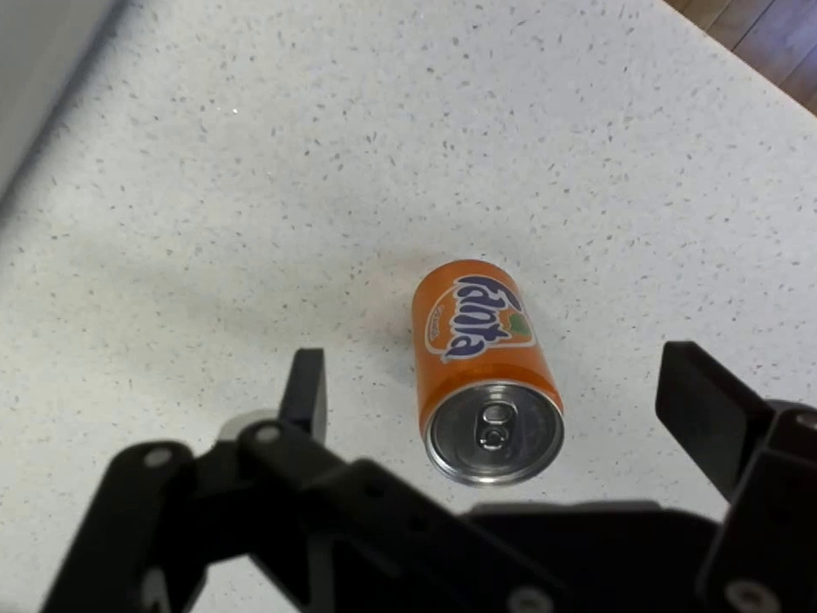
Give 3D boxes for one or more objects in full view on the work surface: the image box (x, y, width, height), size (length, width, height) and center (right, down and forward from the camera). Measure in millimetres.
- orange Fanta can: [412, 260, 152, 225], [53, 52, 105], [30, 20, 283] mm

